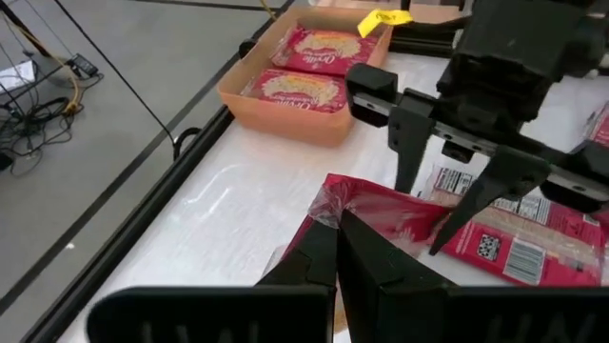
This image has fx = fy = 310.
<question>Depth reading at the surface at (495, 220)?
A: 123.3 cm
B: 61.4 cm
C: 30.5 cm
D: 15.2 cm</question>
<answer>C</answer>
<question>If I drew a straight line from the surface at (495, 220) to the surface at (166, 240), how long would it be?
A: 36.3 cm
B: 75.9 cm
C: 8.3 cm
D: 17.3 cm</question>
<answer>A</answer>
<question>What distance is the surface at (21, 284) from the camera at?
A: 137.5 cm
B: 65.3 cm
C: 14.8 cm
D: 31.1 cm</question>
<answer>A</answer>
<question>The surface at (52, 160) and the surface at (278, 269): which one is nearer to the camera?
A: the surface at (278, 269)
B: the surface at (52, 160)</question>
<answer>A</answer>
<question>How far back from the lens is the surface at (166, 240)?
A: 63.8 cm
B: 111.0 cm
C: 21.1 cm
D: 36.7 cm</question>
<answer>D</answer>
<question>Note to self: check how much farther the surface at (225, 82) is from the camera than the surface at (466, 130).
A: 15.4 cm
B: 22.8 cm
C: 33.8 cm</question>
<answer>B</answer>
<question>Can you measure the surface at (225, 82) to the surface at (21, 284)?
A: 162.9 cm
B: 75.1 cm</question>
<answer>A</answer>
